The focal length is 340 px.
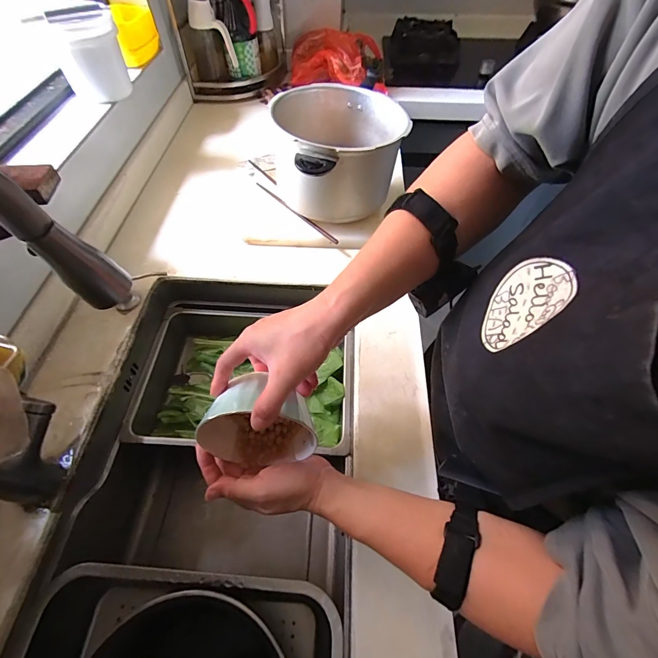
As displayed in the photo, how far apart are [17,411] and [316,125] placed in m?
0.683

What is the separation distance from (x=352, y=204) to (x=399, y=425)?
38.1 centimetres

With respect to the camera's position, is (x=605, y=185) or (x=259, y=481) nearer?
(x=605, y=185)

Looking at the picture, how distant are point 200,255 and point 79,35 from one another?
1.330ft

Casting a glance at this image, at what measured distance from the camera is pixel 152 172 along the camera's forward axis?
0.761m

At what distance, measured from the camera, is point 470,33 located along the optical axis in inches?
49.25

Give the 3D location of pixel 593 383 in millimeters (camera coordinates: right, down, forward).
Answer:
(112, 23, 147)

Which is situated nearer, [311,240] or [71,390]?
[71,390]

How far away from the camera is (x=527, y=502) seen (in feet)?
0.795

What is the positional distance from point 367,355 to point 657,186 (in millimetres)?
388

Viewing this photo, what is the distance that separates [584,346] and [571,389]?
0.021m

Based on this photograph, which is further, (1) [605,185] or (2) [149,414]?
(2) [149,414]

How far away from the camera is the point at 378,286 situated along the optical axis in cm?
30.9

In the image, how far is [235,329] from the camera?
2.274ft

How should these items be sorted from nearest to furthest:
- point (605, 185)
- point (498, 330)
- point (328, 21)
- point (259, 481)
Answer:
point (605, 185) → point (498, 330) → point (259, 481) → point (328, 21)

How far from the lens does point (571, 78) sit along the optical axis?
23.4 cm

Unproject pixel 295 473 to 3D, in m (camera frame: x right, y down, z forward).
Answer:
(-0.034, 0.145, 0.339)

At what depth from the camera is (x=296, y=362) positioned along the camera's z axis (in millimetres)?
297

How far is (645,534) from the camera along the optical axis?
0.569 ft

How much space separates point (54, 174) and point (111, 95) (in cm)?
27.3

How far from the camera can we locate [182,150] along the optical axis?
2.832 ft

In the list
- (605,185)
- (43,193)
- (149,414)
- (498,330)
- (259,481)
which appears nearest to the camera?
(605,185)

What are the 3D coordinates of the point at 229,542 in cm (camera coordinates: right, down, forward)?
(-16.9, 36.1, 56.7)
